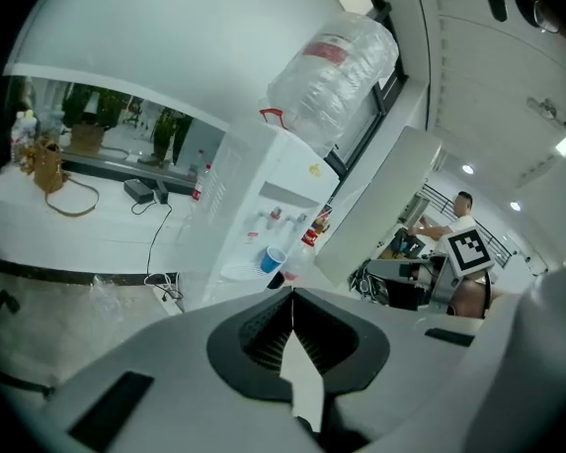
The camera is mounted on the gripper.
(1) Tell me the distance from the viewpoint to the spot at [314, 223]. Roughly is fine.
Solution: ~149 cm
(2) Tell me the distance between the camera and the spot at [393, 274]. Roughly is fine.
Solution: ~19 cm
(3) Less than 30 cm between the lens and the spot at [208, 117]?
Solution: no
(4) how far between the spot at [367, 257] and the spot at [314, 223]
Roughly is fine.
Solution: ~79 cm
